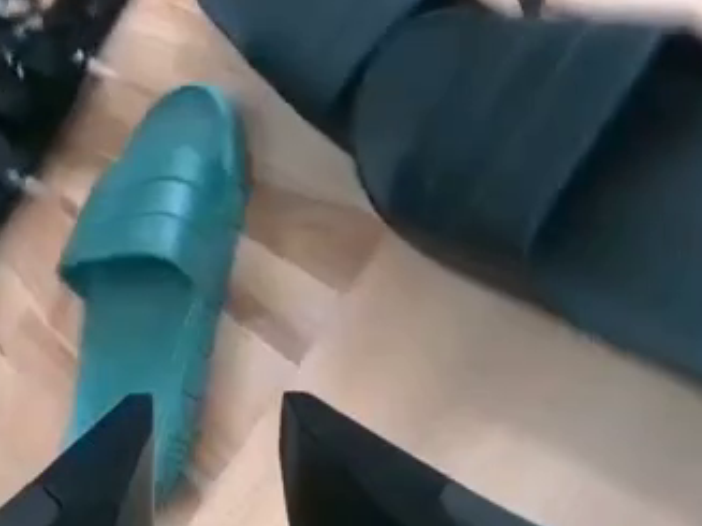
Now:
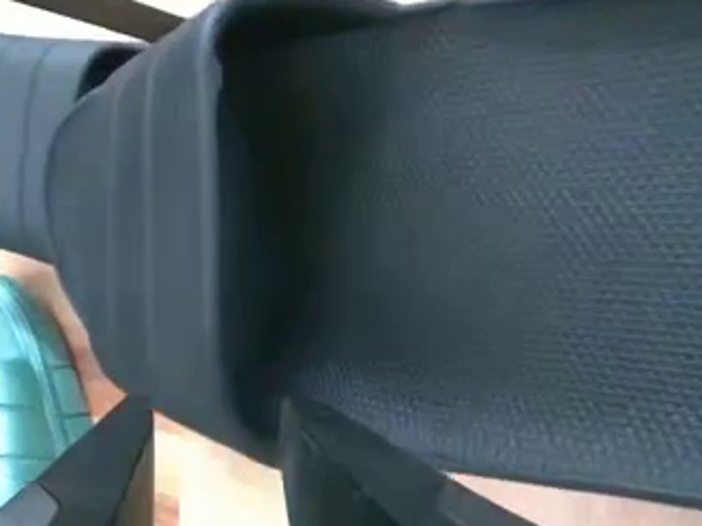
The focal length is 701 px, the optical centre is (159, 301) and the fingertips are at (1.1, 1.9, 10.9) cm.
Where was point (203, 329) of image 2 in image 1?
[538, 209]
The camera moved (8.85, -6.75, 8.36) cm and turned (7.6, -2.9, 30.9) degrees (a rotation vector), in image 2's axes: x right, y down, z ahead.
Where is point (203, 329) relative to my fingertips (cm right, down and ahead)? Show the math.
In image 1: (538, 209)
Lens distortion: small
With the camera's turn undone = (538, 209) rotated by (-7.6, 2.9, -30.9) degrees = (495, 107)
Shift in x = 495 − 203 = 292 px
Pixels from centre = 495 − 159 = 336 px
Depth = (focal length × move right − pixels from centre × move ahead) / shift = (701 × 8.85 − 336 × 8.36) / 292 = (6203.85 − 2808.96) / 292 = 3394.89 / 292 = 11.6 cm
Right of the camera = (x − centre x) × depth / focal length = (203 − 159) × 11.6 / 701 = 0.7 cm
Down from the camera = (y − centre y) × depth / focal length = (329 − 301) × 11.6 / 701 = 0.5 cm
From the fingertips = (right, down, depth) − fingertips = (0.7, 0.5, 11.6) − (1.1, 1.9, 10.9) = (-0.4, -1.4, 0.7) cm
Between the fingers? maybe
